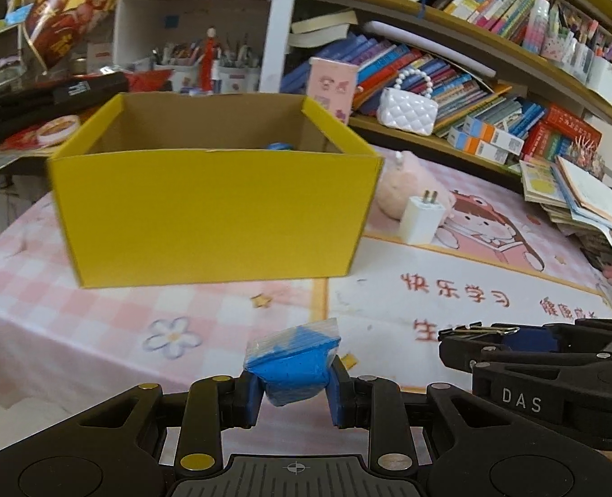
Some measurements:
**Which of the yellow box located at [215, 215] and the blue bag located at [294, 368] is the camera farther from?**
the yellow box

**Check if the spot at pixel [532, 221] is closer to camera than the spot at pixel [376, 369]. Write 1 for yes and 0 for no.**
0

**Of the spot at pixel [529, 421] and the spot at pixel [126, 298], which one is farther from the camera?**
the spot at pixel [126, 298]

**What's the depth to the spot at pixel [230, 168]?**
8.3 inches

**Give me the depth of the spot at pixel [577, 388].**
3.1 inches

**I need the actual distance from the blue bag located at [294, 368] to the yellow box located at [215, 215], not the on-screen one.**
5.6 inches

